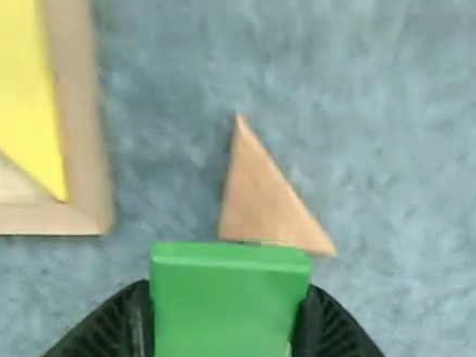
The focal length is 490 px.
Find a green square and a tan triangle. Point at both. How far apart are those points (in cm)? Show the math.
Green square: pixel (226, 299), depth ≈ 11.6 cm
Tan triangle: pixel (265, 211), depth ≈ 13.4 cm
Offset across the image ≈ 2.3 cm
Depth offset = 13.4 − 11.6 = 1.8 cm
Straight-line distance = √(offset across the image² + depth offset²) = √(2.3² + 1.8²) = 2.9 cm
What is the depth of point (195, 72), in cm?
12.9
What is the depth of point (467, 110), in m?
0.131
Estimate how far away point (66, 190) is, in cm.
13.5
